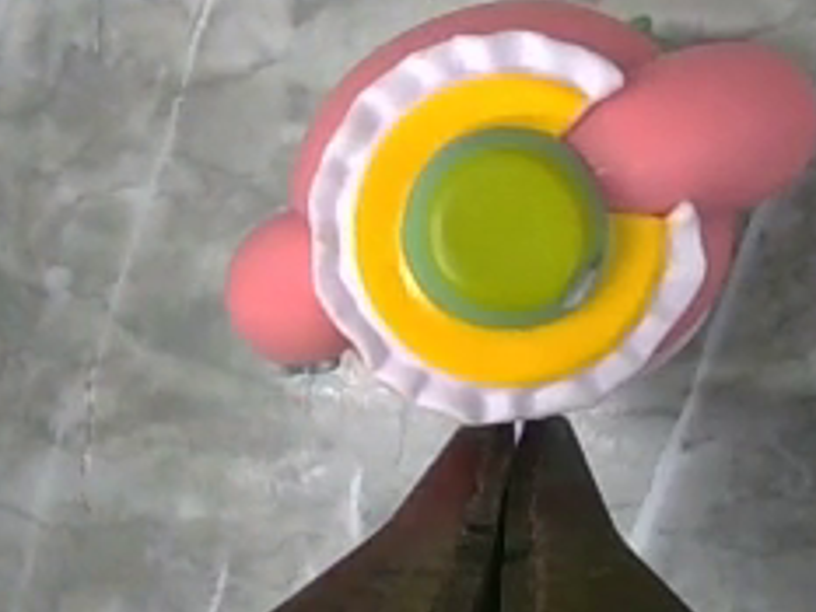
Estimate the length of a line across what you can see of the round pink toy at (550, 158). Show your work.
True size ≈ 3.8 cm
Edge pixels: (411, 397), (628, 26)
Apparent size = √((628 - 411)² + (397 - 26)²) = 430 px
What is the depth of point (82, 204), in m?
0.188
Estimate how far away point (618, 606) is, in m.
0.091
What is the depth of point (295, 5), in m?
0.174
